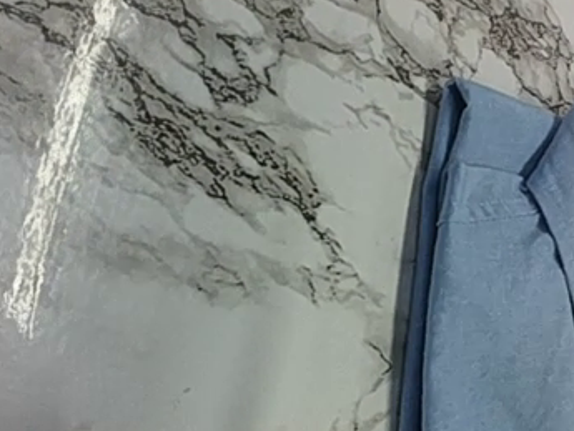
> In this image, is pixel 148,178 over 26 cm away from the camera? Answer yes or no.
No
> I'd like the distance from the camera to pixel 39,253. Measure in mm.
117 mm
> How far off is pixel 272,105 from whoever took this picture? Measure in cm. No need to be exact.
15 cm
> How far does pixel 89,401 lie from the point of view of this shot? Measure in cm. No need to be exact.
12 cm
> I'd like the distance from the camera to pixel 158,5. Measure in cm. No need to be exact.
13 cm
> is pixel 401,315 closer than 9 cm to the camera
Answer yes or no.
No
